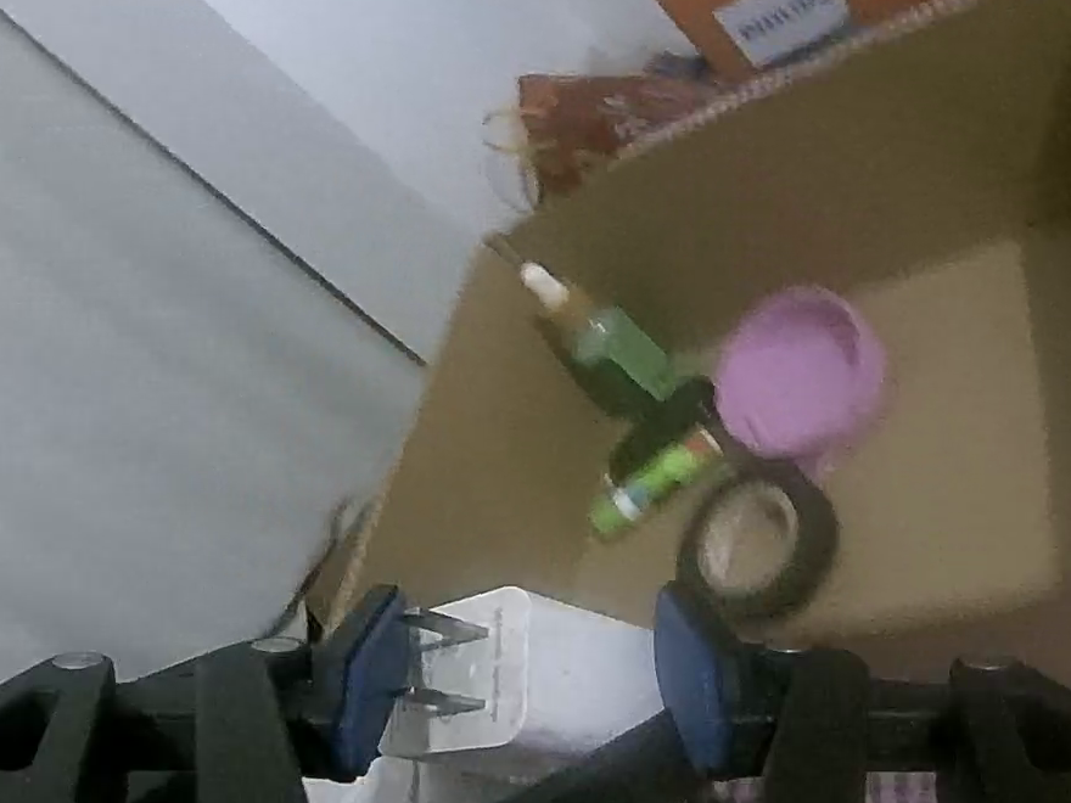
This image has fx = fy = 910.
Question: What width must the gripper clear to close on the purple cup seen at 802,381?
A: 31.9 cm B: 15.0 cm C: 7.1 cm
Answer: C: 7.1 cm

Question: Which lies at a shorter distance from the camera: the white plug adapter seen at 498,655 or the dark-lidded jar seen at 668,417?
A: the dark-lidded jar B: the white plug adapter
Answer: B: the white plug adapter

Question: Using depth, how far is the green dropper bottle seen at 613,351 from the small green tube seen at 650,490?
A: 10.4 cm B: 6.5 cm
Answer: B: 6.5 cm

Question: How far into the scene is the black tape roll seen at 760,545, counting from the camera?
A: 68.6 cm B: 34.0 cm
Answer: B: 34.0 cm

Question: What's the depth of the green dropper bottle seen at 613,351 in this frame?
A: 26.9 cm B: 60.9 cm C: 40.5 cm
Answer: C: 40.5 cm

